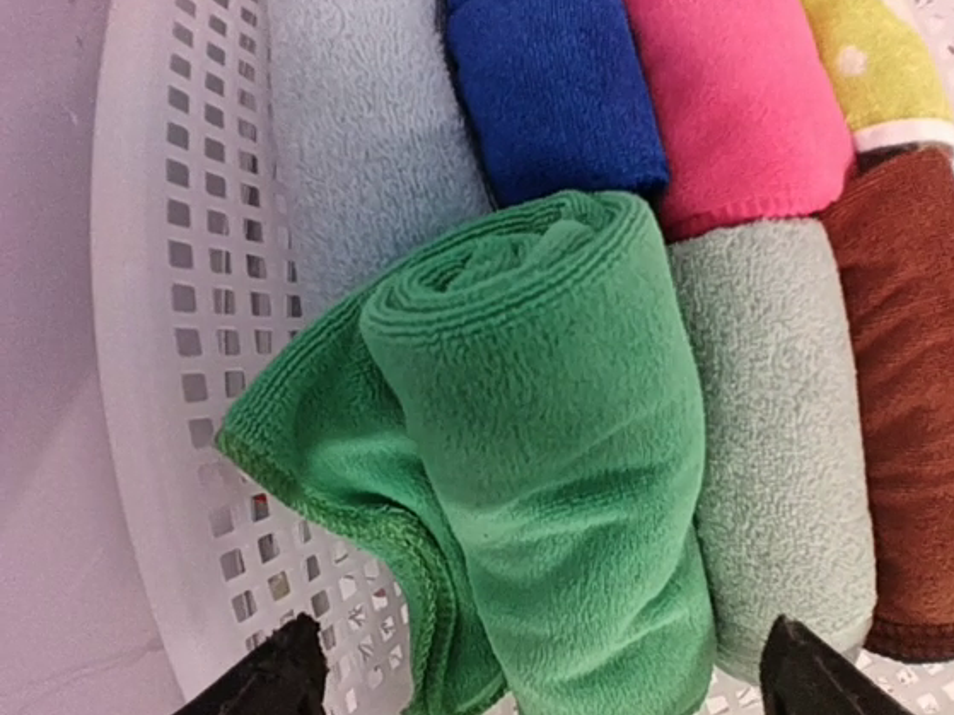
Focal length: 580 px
Input: Pulling the pink roll located at column 753, row 123 to centre it in the picture: is the trailing edge its right or left side?
Output: right
Input: Were this image turned on its side counterclockwise, would the pale grey roll located at column 381, row 173 be shown below or above the pink roll located at column 753, row 123?
Output: below
Input: Turn this photo upside down. Is the pale grey roll located at column 381, row 173 then to the right or left of the gripper?
Output: right
